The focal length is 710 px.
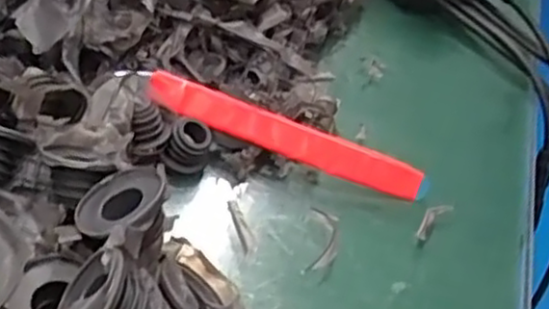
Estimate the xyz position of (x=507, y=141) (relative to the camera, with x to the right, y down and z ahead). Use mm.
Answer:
(131, -7, 402)

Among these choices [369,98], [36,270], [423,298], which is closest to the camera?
[36,270]

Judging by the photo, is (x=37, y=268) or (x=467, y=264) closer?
(x=37, y=268)

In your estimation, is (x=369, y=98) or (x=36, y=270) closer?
(x=36, y=270)

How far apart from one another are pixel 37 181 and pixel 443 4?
32.5 cm

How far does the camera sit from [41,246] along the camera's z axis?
218 mm

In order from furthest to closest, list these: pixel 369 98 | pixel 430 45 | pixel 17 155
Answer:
pixel 430 45
pixel 369 98
pixel 17 155

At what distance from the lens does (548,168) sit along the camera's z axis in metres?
0.441

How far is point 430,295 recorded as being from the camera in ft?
0.989

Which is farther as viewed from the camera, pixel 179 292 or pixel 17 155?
pixel 17 155

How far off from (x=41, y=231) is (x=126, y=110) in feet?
0.255

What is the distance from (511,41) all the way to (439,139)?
115 mm

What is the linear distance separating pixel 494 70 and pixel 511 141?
5.9 centimetres

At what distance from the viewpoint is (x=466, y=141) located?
0.394 m

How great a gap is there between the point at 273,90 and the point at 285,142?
0.147ft

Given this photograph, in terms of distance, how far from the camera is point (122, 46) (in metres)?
0.335

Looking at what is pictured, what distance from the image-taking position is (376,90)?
40.3cm

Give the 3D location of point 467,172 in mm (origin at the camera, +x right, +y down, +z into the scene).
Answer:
(101, 9, 375)

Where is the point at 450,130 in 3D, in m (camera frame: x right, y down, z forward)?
(0.098, -0.014, 0.398)

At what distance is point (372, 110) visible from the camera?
0.389 m

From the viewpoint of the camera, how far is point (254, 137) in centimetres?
32.6

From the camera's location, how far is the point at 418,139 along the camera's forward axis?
1.260 feet

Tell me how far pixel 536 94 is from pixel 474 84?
0.135 ft
